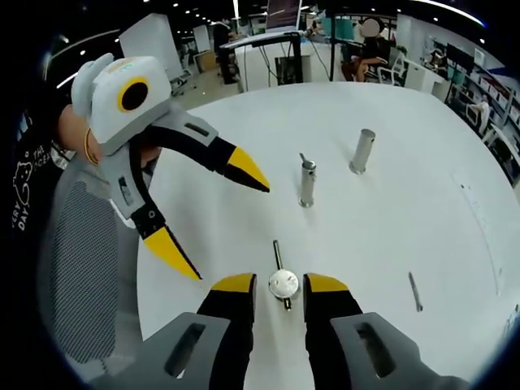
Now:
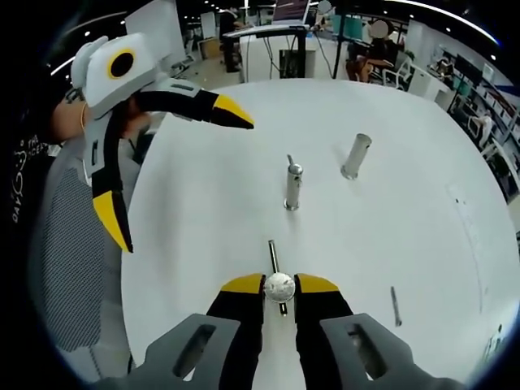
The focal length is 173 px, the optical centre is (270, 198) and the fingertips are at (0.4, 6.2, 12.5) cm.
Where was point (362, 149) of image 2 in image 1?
[368, 143]
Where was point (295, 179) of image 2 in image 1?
[309, 174]
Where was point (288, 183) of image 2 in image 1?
[303, 178]
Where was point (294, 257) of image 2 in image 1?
[311, 251]
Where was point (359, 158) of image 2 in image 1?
[366, 153]
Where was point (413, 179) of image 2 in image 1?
[418, 168]
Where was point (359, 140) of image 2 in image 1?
[364, 135]
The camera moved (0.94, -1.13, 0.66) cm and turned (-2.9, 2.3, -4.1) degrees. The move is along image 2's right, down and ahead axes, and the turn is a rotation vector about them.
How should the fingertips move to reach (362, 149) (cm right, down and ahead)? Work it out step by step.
Match in image 1: (368, 143)
Lens distortion: too large to triangulate
Depth by eye: about 17.3 cm
Right of the camera: about 10.6 cm
Down from the camera: about -5.7 cm
From the fingertips = (right, down, depth) - fingertips = (10.6, -5.7, 17.3) - (0.4, 6.2, 12.5) = (10.2, -11.9, 4.8) cm
Between the fingers? no
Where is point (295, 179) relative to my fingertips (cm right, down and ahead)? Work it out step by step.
Match in image 1: (309, 174)
Lens distortion: small
Without the rotation = (309, 174) rotated by (2.9, -2.3, 4.1) degrees = (304, 168)
Shift in y = 168 - 179 = -11 px
Pixels from centre = 168 - 198 = -30 px
Depth = (focal length * move down - pixels from centre * move ahead) / shift = (173 * (-1.13) - (-30) * 0.66) / (-11) = (-195.49 - (-19.8)) / (-11) = -175.69 / (-11) = 16.0 cm
Right of the camera = (x - centre x) * depth / focal length = (295 - 270) * 16.0 / 173 = 2.3 cm
Down from the camera = (y - centre y) * depth / focal length = (179 - 198) * 16.0 / 173 = -1.8 cm
From the fingertips = (right, down, depth) - fingertips = (2.3, -1.8, 16.0) - (0.4, 6.2, 12.5) = (1.9, -8.0, 3.5) cm
Between the fingers? no
